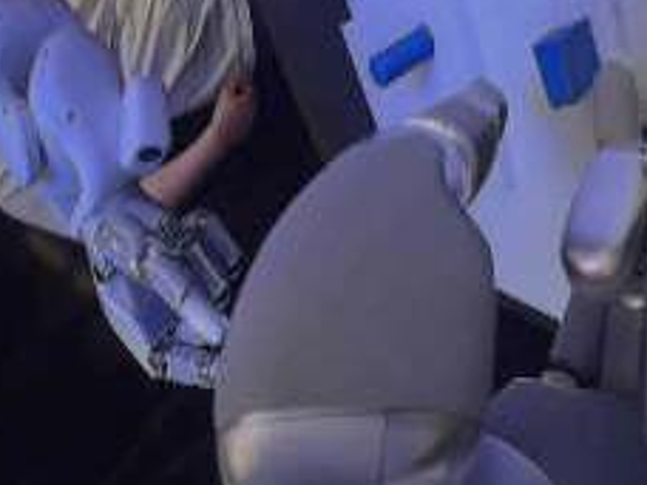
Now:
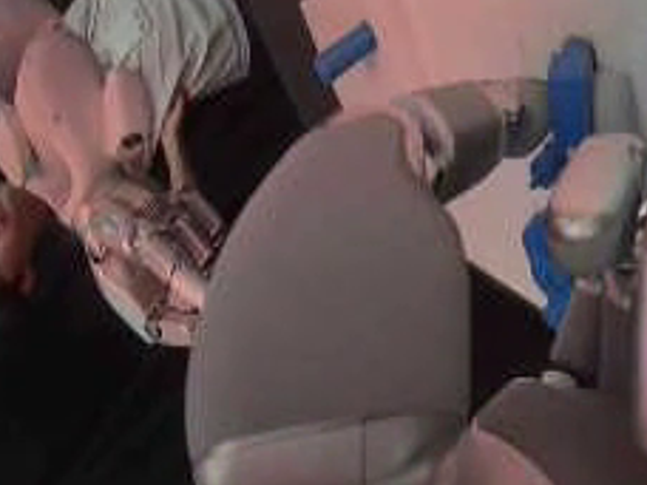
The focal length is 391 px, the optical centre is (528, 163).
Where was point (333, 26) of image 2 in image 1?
[381, 39]
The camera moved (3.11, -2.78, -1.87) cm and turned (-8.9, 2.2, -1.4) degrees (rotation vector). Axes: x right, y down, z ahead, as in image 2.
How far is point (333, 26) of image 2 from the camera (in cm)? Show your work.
Match in image 1: (381, 39)
Lens distortion: too large to triangulate
Depth ≈ 26.3 cm
